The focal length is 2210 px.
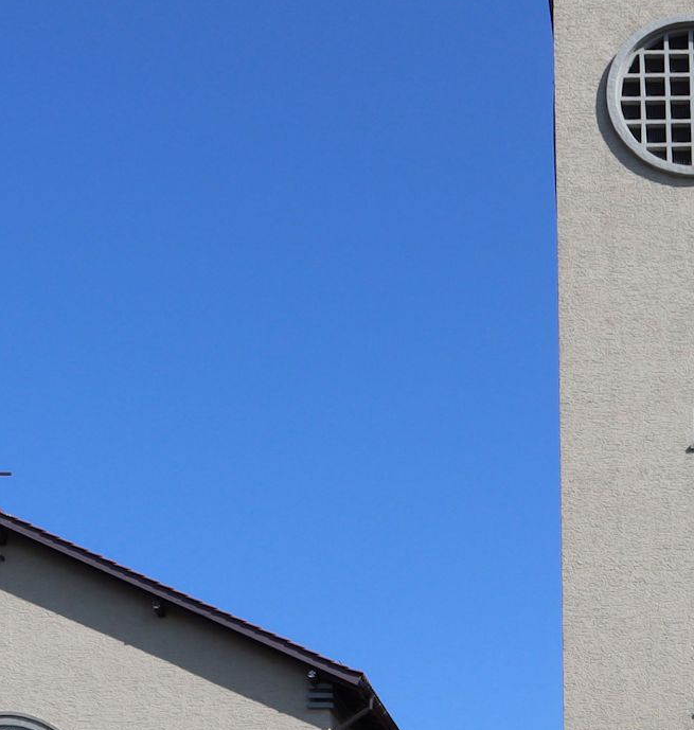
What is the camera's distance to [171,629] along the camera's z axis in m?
33.4

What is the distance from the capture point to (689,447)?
33158 millimetres

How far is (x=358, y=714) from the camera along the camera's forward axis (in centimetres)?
3324

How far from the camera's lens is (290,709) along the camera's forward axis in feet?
108

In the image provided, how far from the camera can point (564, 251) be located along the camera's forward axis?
3418 cm

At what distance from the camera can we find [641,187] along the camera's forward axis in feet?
113

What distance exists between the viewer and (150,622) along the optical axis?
33.5 metres

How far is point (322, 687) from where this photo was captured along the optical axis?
32.9m

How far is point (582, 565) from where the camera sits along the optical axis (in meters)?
32.9
